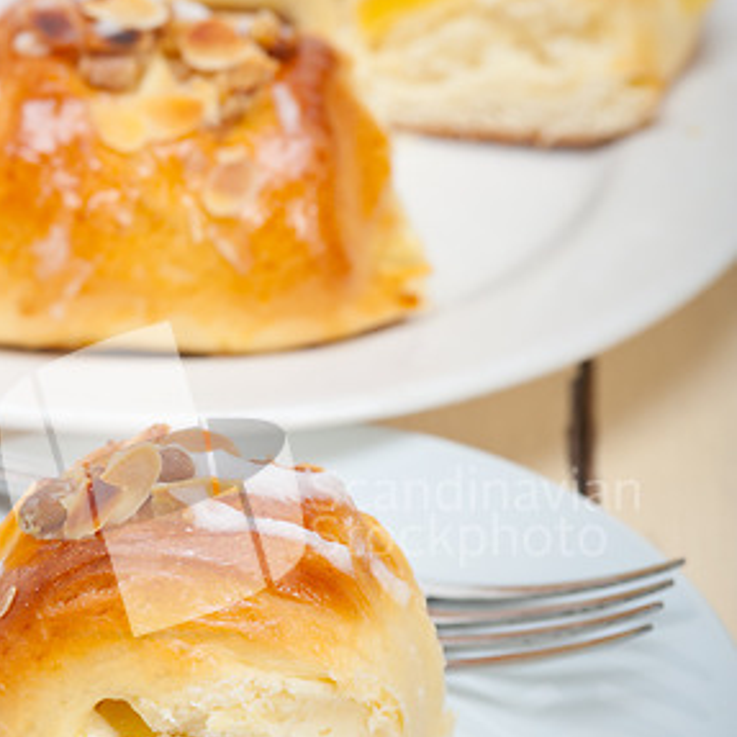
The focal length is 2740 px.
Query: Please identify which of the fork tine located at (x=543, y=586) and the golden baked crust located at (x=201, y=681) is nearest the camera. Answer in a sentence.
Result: That's the golden baked crust.
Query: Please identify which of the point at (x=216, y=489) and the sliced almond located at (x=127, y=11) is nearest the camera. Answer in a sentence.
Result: That's the point at (x=216, y=489).
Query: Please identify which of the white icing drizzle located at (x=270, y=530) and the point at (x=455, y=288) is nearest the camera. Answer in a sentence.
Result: That's the white icing drizzle located at (x=270, y=530).
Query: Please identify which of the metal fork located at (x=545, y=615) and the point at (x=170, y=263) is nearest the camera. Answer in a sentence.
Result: That's the metal fork located at (x=545, y=615).
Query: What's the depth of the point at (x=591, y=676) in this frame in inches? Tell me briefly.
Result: About 18.8 inches from the camera.
